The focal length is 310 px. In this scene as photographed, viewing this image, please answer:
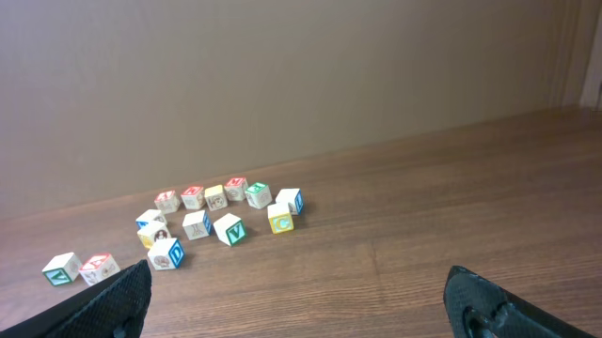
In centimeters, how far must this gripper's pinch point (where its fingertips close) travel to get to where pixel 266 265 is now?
29.3

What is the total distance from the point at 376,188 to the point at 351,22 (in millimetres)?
288

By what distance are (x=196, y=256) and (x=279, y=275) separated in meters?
0.135

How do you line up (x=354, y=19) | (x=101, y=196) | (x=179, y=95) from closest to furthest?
(x=354, y=19), (x=179, y=95), (x=101, y=196)

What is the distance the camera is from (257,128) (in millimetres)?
604

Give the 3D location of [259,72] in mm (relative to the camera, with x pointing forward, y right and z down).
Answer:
(557, -71, -174)

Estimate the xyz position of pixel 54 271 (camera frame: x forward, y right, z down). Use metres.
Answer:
(0.419, -0.339, 0.144)

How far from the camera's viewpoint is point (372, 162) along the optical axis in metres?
0.550

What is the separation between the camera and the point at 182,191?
0.620 metres

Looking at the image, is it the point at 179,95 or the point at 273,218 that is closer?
the point at 273,218

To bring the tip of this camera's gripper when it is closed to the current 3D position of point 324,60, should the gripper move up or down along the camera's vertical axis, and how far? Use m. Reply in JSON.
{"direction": "up", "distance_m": 0.229}

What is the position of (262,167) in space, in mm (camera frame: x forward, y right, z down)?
(639, -74, -1)

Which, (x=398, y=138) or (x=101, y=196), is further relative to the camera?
(x=101, y=196)

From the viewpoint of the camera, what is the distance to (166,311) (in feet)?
1.111

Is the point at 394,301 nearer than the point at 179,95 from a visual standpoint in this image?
Yes

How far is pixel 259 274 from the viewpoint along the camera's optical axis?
14.24 inches

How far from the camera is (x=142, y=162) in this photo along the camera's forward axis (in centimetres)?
63.6

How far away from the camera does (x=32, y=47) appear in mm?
532

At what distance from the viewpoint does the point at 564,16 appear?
522 millimetres

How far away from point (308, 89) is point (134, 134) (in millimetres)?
360

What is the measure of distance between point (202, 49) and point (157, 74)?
99mm

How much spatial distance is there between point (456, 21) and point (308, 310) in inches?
20.67

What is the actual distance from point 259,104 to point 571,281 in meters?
0.499

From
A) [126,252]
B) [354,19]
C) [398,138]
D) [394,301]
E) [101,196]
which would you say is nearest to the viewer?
[394,301]

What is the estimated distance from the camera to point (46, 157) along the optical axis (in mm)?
626

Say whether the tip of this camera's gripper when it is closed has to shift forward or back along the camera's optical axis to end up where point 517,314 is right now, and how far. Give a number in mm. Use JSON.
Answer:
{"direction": "back", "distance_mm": 30}

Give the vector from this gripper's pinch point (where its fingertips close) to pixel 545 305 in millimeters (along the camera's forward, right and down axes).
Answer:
(161, 209, 82)
